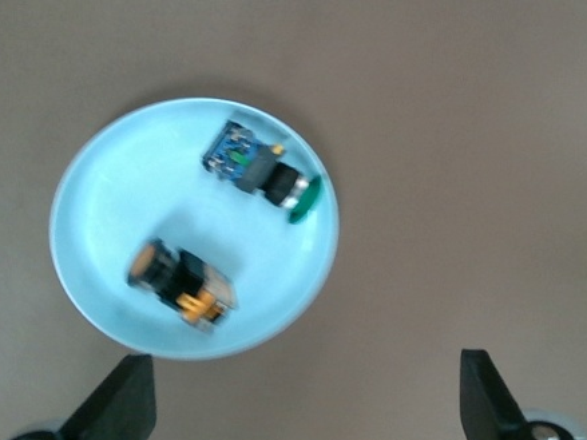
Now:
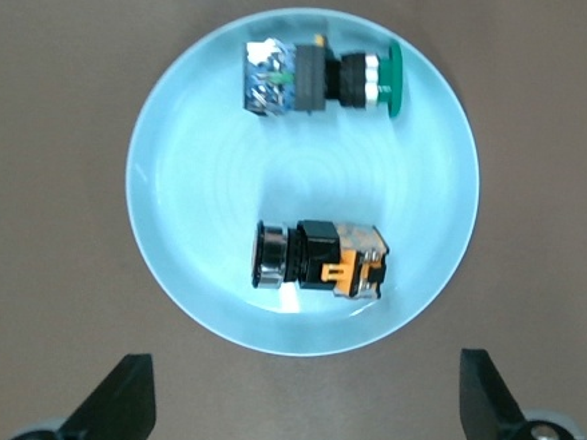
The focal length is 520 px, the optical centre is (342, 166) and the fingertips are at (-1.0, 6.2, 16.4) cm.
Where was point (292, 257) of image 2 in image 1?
[171, 280]
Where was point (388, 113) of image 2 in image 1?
[288, 216]
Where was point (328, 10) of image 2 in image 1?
[295, 131]
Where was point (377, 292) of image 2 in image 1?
[208, 328]
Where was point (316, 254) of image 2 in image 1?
[187, 285]
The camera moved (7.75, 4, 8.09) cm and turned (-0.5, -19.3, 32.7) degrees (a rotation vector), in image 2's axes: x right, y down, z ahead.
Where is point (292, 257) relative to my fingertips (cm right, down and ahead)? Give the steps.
In image 1: (171, 280)
Lens distortion: small
Without the rotation = (171, 280) rotated by (0.5, 19.3, -32.7) degrees = (427, 296)
Shift in x = 427 − 292 = 135 px
Pixels from centre = 427 − 342 = 85 px
Depth = (focal length × move right − pixels from centre × move ahead) / shift = (520 × 7.75 − 85 × 8.09) / 135 = (4030 − 687.65) / 135 = 3342.35 / 135 = 24.8 cm
Right of the camera = (x − centre x) × depth / focal length = (292 − 342) × 24.8 / 520 = -2.4 cm
Down from the camera = (y − centre y) × depth / focal length = (257 − 166) × 24.8 / 520 = 4.3 cm
From the fingertips = (right, down, depth) − fingertips = (-2.4, 4.3, 24.8) − (-1.0, 6.2, 16.4) = (-1.4, -1.9, 8.4) cm
Would closing now pinch that exact spot? no
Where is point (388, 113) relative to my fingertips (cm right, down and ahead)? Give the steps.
In image 1: (288, 216)
Lens distortion: small
Without the rotation = (288, 216) rotated by (0.5, 19.3, -32.7) degrees = (492, 185)
Shift in x = 492 − 388 = 104 px
Pixels from centre = 492 − 342 = 150 px
Depth = (focal length × move right − pixels from centre × move ahead) / shift = (520 × 7.75 − 150 × 8.09) / 104 = (4030 − 1213.5) / 104 = 2816.5 / 104 = 27.1 cm
Right of the camera = (x − centre x) × depth / focal length = (388 − 342) × 27.1 / 520 = 2.4 cm
Down from the camera = (y − centre y) × depth / focal length = (113 − 166) × 27.1 / 520 = -2.8 cm
From the fingertips = (right, down, depth) − fingertips = (2.4, -2.8, 27.1) − (-1.0, 6.2, 16.4) = (3.4, -9.0, 10.7) cm
Would closing now pinch that exact spot? no
